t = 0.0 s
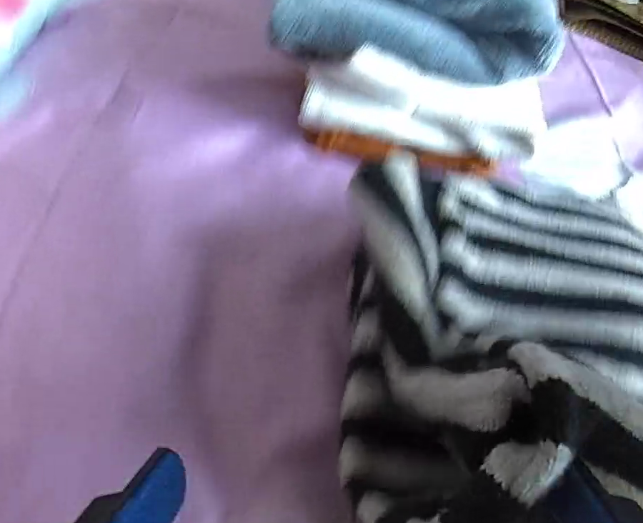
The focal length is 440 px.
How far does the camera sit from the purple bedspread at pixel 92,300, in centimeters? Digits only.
21.2
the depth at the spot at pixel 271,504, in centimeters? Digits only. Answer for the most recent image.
16.0
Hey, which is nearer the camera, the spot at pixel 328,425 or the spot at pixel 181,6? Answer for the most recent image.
spot at pixel 328,425
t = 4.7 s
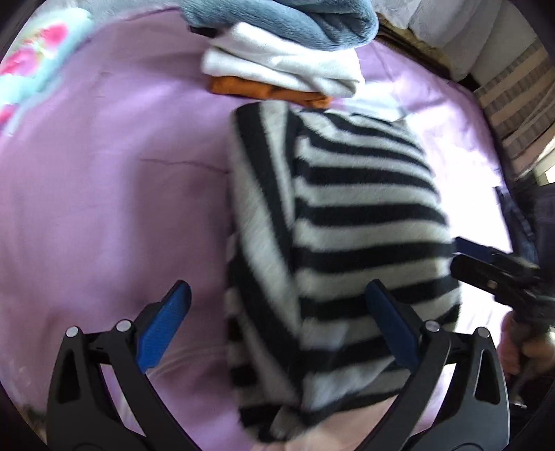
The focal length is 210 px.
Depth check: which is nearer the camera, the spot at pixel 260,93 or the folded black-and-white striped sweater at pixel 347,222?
folded black-and-white striped sweater at pixel 347,222
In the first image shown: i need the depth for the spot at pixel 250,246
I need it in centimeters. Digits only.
24.1
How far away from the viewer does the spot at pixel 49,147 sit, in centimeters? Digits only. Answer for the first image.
28.3
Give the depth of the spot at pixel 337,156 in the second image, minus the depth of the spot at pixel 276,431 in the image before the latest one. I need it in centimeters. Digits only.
-2.7
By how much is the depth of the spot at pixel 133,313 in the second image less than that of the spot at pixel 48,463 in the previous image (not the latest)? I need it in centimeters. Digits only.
3.7
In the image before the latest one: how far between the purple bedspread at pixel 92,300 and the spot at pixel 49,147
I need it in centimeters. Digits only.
15.7
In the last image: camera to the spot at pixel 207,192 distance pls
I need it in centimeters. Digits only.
16.1
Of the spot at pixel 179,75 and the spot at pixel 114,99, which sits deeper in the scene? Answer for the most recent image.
spot at pixel 179,75
